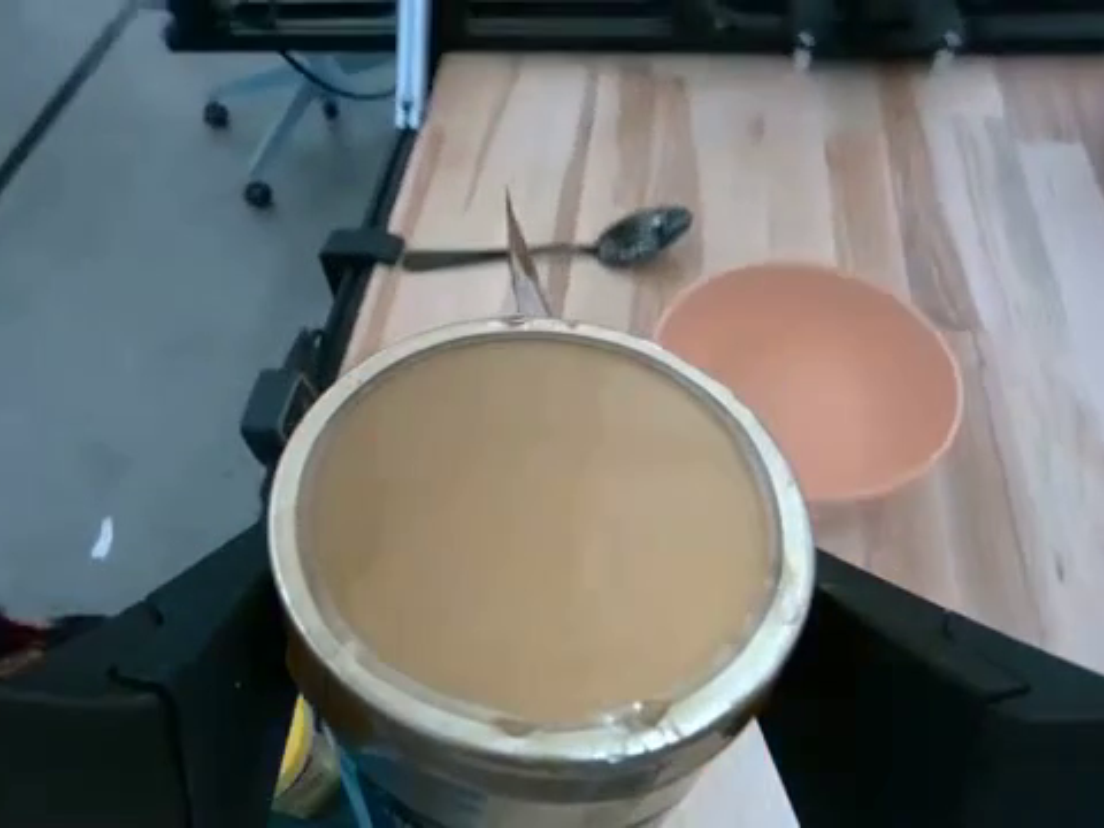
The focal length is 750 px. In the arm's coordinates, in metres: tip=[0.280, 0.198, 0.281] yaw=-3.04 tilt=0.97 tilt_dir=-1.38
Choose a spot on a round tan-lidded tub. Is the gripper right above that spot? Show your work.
Round tan-lidded tub: at (546, 548)
Where the gripper would land: (525, 544)
Offset right in the picture ≈ 0.003 m
Offset up in the picture ≈ -0.012 m
Picture right, in the arm's axes = (cos(yaw), sin(yaw)) = (cos(-3.04), sin(-3.04)) = (-0.995, -0.101)
Picture up, in the arm's axes = (-sin(yaw), cos(yaw)) = (0.101, -0.995)
Move = offset right · picture right + offset up · picture up = 0.003 · (-0.995, -0.101) + (-0.012) · (0.101, -0.995) = (-0.004, 0.012) m
Goal = tip + move = (0.280, 0.198) + (-0.004, 0.012) = (0.276, 0.210) m
Distance to move = √((-0.004)² + 0.012²) = 0.013 m
Lined up (within 0.02 m)? 0.013 < 0.02, so yes
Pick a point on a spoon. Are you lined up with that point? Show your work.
Spoon: at (652, 228)
Where the gripper would land: (525, 544)
Offset right in the picture ≈ 0.093 m
Offset up in the picture ≈ 0.349 m
Picture right, in the arm's axes = (cos(yaw), sin(yaw)) = (cos(-3.04), sin(-3.04)) = (-0.995, -0.101)
Picture up, in the arm's axes = (-sin(yaw), cos(yaw)) = (0.101, -0.995)
Move = offset right · picture right + offset up · picture up = 0.093 · (-0.995, -0.101) + 0.349 · (0.101, -0.995) = (-0.057, -0.357) m
Goal = tip + move = (0.280, 0.198) + (-0.057, -0.357) = (0.223, -0.159) m
Distance to move = √((-0.057)² + (-0.357)²) = 0.362 m
Lined up (within 0.02 m)? 0.362 ≥ 0.02, so no
